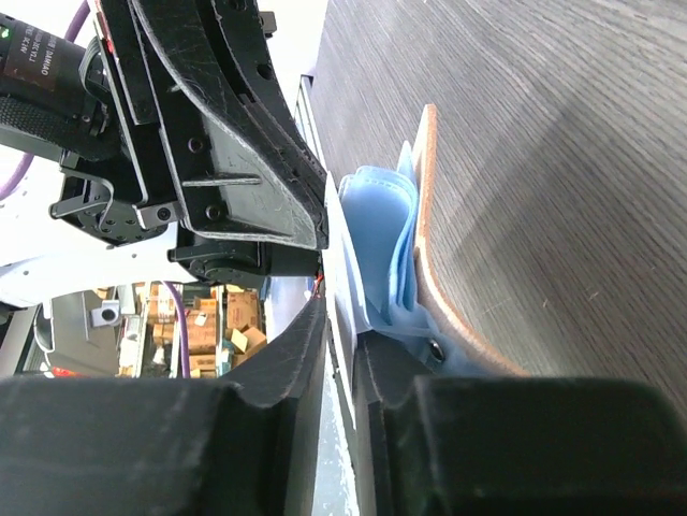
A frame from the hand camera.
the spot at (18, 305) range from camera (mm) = 427
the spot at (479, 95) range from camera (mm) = 204
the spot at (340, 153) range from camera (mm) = 435
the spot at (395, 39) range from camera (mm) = 303
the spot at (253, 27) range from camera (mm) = 173
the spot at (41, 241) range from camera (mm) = 332
